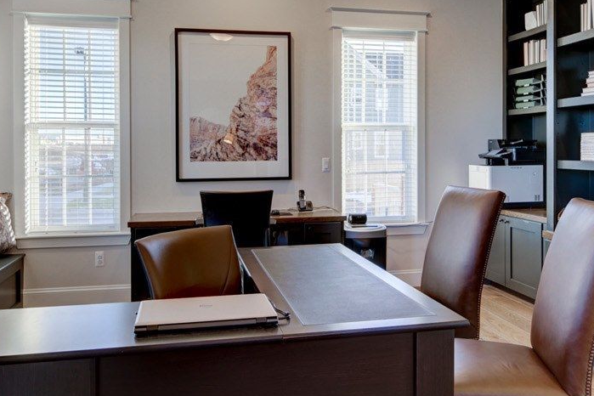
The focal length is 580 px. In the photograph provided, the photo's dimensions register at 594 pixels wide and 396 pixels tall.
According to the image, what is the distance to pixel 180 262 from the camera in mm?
2174

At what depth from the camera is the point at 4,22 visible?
14.5 feet

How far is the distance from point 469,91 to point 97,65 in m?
3.22

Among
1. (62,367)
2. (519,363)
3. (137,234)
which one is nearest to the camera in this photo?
(62,367)

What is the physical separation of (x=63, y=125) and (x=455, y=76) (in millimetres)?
3362

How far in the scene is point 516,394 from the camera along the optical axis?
1.88 meters

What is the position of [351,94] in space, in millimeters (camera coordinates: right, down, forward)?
(481, -915, 5015)

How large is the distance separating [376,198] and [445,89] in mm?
1169

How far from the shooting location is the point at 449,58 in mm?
5144

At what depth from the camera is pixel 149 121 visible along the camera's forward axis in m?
4.68

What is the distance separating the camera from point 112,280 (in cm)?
471

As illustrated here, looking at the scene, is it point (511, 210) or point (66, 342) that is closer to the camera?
point (66, 342)

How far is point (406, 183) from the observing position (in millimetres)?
5202

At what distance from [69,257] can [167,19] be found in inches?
80.2

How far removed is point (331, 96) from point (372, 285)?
10.2ft

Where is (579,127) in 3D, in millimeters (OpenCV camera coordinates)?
(1932, -486, 3882)

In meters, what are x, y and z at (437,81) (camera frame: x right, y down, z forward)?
(1.27, -1.06, 5.14)

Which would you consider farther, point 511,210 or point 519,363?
point 511,210

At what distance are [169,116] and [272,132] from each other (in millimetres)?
847

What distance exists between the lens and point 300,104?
489 cm

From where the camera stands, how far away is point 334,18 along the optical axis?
4.86 meters

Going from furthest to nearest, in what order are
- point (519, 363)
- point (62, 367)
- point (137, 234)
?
1. point (137, 234)
2. point (519, 363)
3. point (62, 367)

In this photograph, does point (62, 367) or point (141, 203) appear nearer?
point (62, 367)
